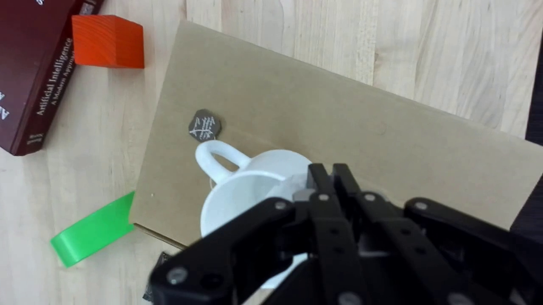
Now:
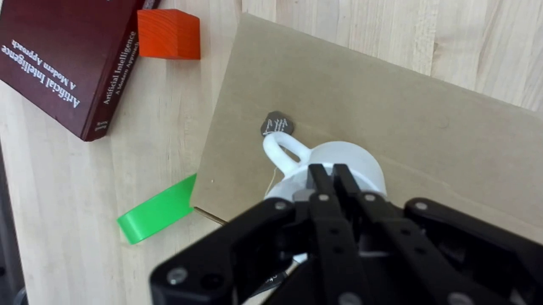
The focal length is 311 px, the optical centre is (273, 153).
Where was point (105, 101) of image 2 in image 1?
[38, 111]
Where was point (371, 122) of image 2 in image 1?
[312, 130]
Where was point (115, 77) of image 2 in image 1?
[50, 86]
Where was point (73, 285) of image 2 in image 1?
out of view
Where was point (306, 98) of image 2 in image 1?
[248, 106]
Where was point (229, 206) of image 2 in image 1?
[170, 220]
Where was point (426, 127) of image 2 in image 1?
[365, 134]
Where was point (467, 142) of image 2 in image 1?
[404, 148]
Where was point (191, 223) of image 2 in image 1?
[135, 240]
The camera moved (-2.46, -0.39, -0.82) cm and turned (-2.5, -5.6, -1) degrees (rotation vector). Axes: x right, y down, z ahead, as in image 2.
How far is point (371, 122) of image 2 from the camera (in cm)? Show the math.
Same point in image 1: (312, 130)
Lens distortion: small
Without the rotation = (312, 130) rotated by (2.5, 5.6, 1) degrees = (344, 117)
Shift in x = 344 - 371 = -27 px
Pixels from centre = 344 - 273 = 71 px
Depth = (focal length * move right - pixels from centre * move ahead) / shift = (311 * (-2.46) - 71 * (-0.82)) / (-27) = (-765.06 - (-58.22)) / (-27) = -706.84 / (-27) = 26.2 cm
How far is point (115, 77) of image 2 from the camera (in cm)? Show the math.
Same point in image 1: (50, 86)
Lens distortion: small
Without the rotation = (50, 86) rotated by (2.5, 5.6, 1) degrees = (92, 73)
Shift in x = 92 - 115 = -23 px
Pixels from centre = 92 - 273 = -181 px
Depth = (focal length * move right - pixels from centre * move ahead) / shift = (311 * (-2.46) - (-181) * (-0.82)) / (-23) = (-765.06 - 148.42) / (-23) = -913.48 / (-23) = 39.7 cm
